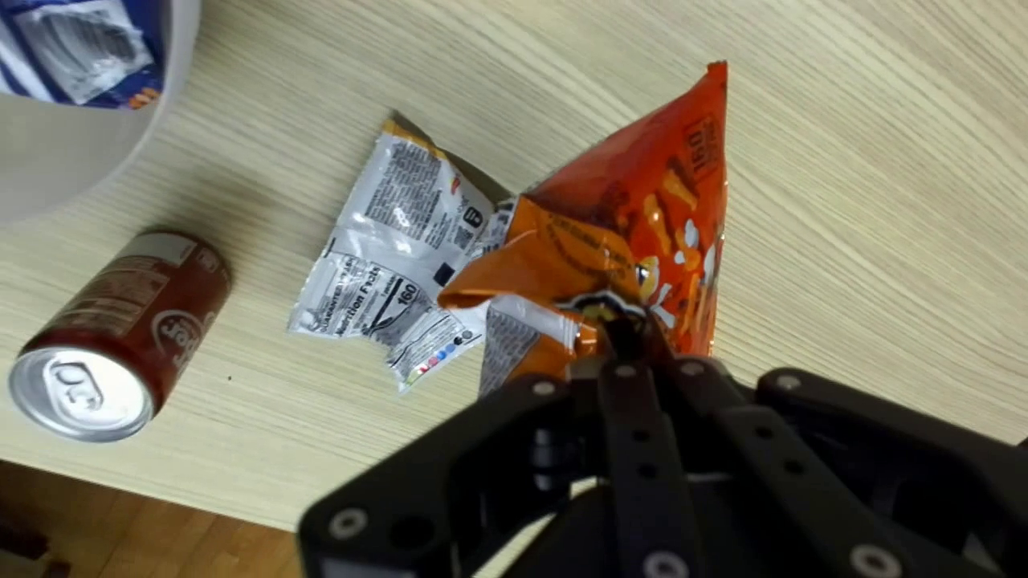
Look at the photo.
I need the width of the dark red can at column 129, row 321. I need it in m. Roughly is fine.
0.06 m.
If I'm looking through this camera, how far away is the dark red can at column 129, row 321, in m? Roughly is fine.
0.25 m.
